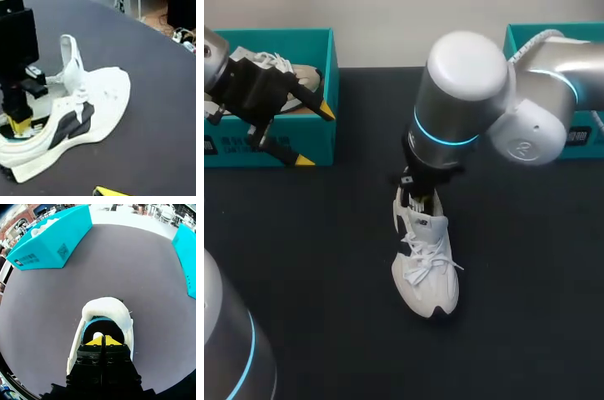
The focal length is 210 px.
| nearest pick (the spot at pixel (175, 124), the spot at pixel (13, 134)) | The spot at pixel (13, 134) |
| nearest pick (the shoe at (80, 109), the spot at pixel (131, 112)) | The shoe at (80, 109) |
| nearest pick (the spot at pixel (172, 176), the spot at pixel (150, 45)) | The spot at pixel (172, 176) |
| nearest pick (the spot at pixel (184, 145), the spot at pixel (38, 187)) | The spot at pixel (38, 187) |
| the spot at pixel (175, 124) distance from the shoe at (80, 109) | 19.5 centimeters |
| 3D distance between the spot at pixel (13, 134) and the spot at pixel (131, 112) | 22.8 centimeters |
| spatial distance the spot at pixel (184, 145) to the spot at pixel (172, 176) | 6.6 centimeters |
